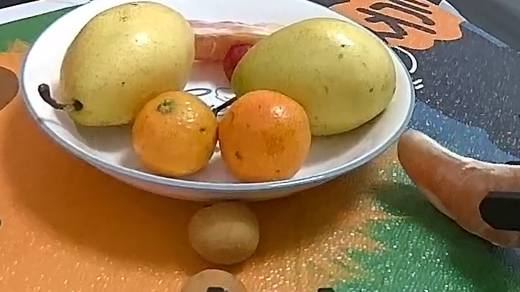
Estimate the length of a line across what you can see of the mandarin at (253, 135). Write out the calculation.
Actual size: about 4.0 cm
Endpoints: (219, 138), (310, 132)
Size in pixels = sqrt((310 - 219)^2 + (138 - 132)^2) = 91 px
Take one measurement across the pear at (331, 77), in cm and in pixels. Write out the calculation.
Actual size: about 6.9 cm
Endpoints: (261, 40), (386, 107)
Size in pixels = sqrt((386 - 261)^2 + (107 - 40)^2) = 142 px
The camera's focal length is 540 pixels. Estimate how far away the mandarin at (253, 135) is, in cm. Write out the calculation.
Depth = focal length * actual size / size in pixels = 540 * 4.0 / 91 = 23.7 cm
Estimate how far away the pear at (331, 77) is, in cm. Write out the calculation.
Depth = focal length * actual size / size in pixels = 540 * 6.9 / 142 = 26.2 cm
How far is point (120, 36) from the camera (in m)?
0.234
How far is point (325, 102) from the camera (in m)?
0.249
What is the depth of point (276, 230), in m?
0.240
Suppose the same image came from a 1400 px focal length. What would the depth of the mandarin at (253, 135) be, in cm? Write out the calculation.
Depth = focal length * actual size / size in pixels = 1400 * 4.0 / 91 = 61.5 cm
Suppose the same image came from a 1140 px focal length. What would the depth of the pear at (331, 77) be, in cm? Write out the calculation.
Depth = focal length * actual size / size in pixels = 1140 * 6.9 / 142 = 55.4 cm
